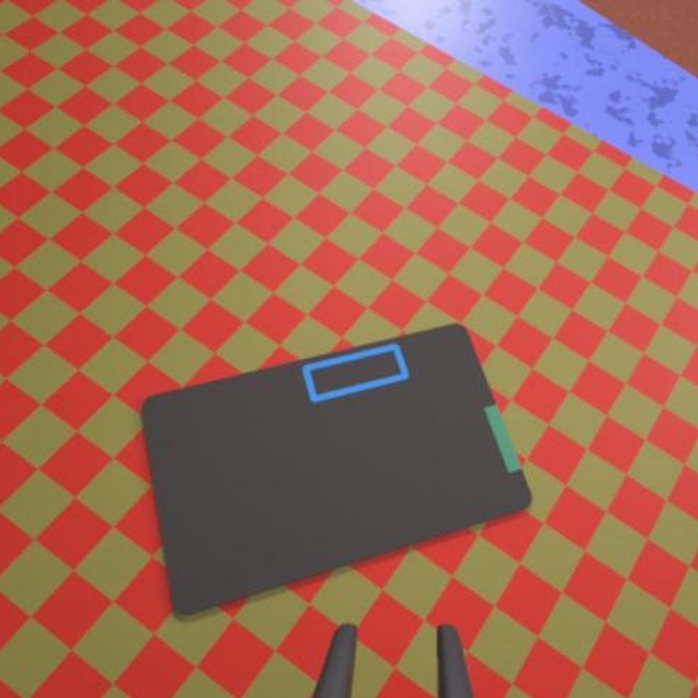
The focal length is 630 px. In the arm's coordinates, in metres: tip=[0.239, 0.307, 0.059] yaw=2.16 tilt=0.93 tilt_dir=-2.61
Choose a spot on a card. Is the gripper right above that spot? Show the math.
Card: pixel (325, 464)
Going straight down, the gripper lands at: (390, 639)
Error right in the picture ≈ -0.017 m
Error up in the picture ≈ 0.039 m
Picture right, in the arm's axes = (cos(yaw), sin(yaw)) = (cos(2.16), sin(2.16)) = (-0.556, 0.831)
Picture up, in the arm's axes = (-sin(yaw), cos(yaw)) = (-0.831, -0.556)
Move = error right * picture right + error up * picture up = -0.017 * (-0.556, 0.831) + 0.039 * (-0.831, -0.556) = (-0.023, -0.036) m
Goal = tip + move = (0.239, 0.307) + (-0.023, -0.036) = (0.216, 0.271) m
Length of the move = sqrt((-0.023)^2 + (-0.036)^2) = 0.043 m
Lined up (within 0.02 m)? 0.043 >= 0.02, so no
